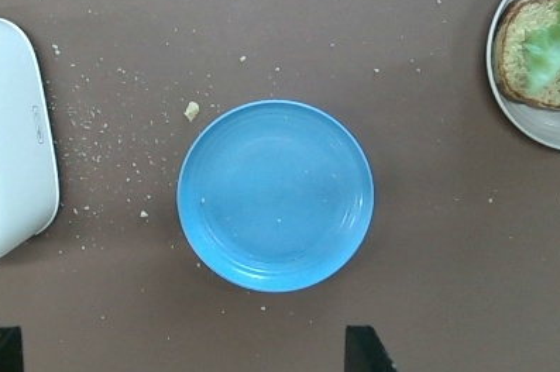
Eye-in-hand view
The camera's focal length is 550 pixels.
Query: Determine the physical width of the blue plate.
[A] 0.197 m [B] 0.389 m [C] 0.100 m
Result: A
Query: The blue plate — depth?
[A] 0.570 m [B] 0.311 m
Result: A
